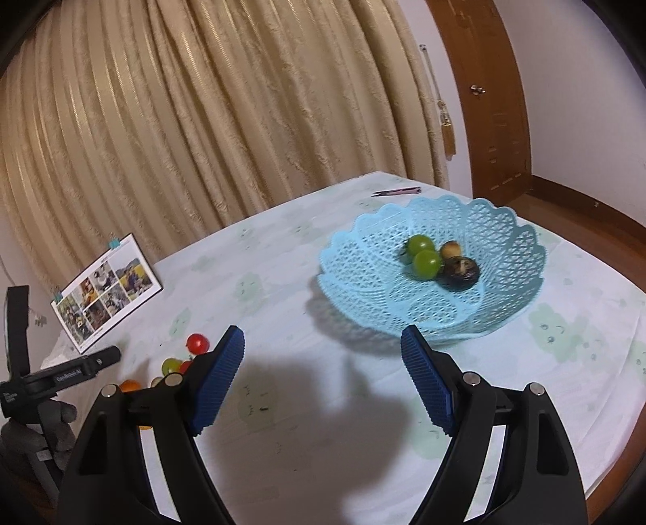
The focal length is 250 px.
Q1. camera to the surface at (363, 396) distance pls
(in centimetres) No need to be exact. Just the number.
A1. 17

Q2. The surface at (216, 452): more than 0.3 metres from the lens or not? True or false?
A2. False

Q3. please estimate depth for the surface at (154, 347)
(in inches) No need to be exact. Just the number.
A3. 12

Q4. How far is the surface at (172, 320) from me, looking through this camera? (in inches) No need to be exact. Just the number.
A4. 13

